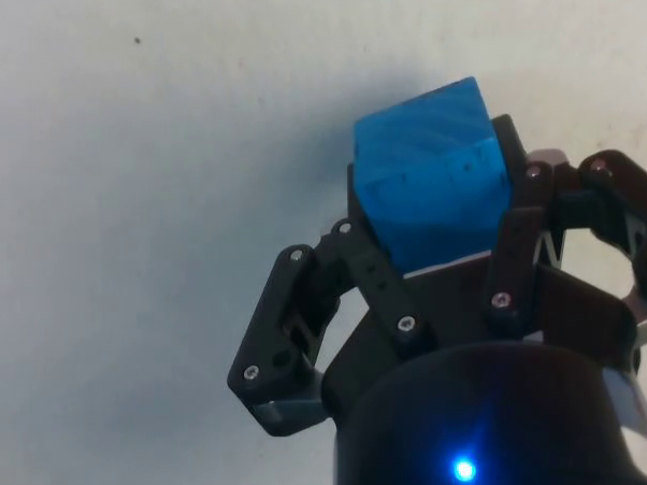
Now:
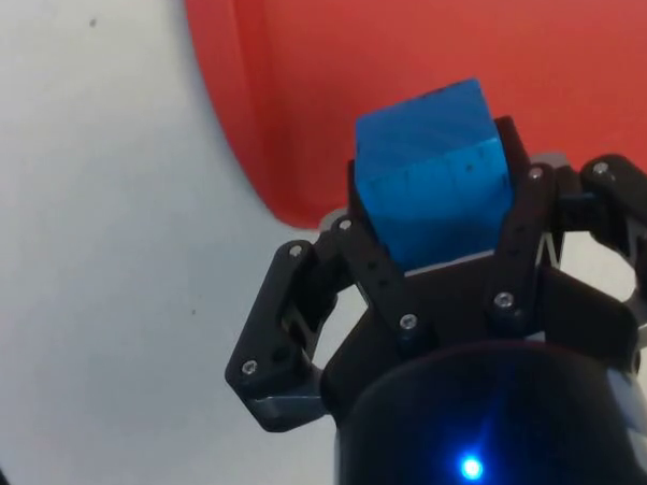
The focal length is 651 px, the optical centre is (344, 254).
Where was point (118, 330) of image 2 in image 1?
[31, 77]
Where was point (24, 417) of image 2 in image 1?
out of view
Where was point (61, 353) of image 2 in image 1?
out of view
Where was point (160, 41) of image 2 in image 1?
out of view
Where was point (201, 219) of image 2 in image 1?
out of view
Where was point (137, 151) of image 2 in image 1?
out of view
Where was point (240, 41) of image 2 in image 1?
out of view
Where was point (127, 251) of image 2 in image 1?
out of view
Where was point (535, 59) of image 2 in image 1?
out of view
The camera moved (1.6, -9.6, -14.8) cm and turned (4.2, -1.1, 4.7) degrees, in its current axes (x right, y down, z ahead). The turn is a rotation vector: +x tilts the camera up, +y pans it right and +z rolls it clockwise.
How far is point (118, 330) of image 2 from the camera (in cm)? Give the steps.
Match in image 1: (31, 77)
Lens distortion: small
Without the rotation = (31, 77) rotated by (-4.2, 1.1, -4.7) degrees = (40, 154)
Parallax in y = 154 − 330 = -176 px
Pixels from centre = 154 − 254 = -100 px
Depth = (focal length × move down − pixels from centre × move ahead) ÷ parallax = (651 × (-9.6) − (-100) × (-14.8)) ÷ (-176) = (-6249.6 − 1480) ÷ (-176) = -7729.6 ÷ (-176) = 43.9 cm
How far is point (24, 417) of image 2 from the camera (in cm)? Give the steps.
Match in image 1: out of view, so can't triangulate
Depth ≈ 48.1 cm
